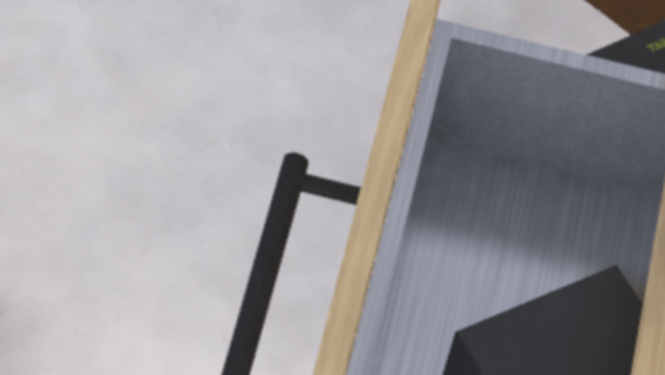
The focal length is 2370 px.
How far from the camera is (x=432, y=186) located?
1031 millimetres

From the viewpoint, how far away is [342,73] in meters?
1.476

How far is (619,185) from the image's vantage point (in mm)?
1042

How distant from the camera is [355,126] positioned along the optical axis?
4.771 ft
